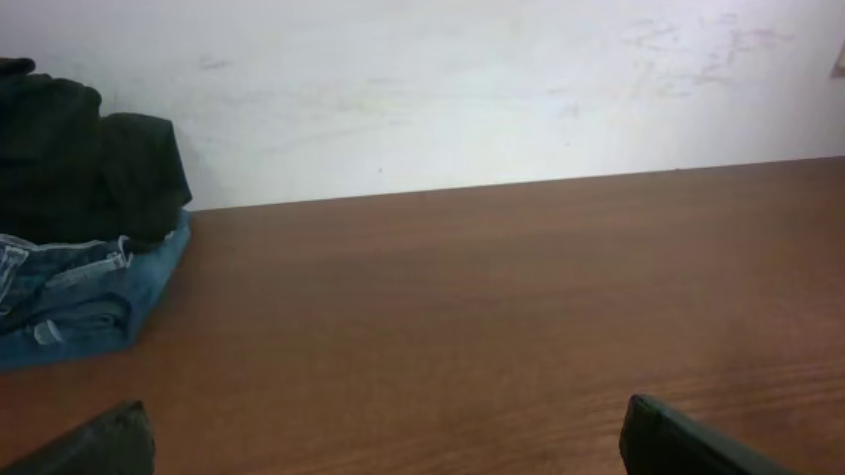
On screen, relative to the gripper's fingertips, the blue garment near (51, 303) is higher.
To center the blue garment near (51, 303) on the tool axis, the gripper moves 25.5 cm left and 12.2 cm down.
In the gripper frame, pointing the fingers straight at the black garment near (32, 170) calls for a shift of 25.0 cm left and 2.5 cm down.
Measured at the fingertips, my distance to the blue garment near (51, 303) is 36.9 cm.
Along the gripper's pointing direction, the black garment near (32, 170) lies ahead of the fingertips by 25.5 cm.
